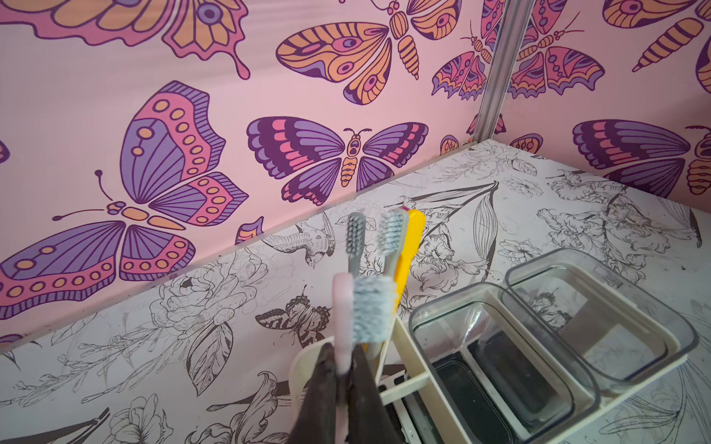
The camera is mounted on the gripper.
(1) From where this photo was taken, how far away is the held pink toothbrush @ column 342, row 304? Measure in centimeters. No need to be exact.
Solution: Somewhere near 8 centimeters.
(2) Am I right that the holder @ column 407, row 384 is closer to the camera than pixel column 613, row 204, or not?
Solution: yep
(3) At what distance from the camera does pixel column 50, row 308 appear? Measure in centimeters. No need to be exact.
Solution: That's 31 centimeters.
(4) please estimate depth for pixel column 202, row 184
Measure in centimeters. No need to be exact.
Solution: About 34 centimeters.
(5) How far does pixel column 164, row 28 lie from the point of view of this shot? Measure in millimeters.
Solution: Looks like 256 millimeters.
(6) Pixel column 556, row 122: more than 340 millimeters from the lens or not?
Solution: yep
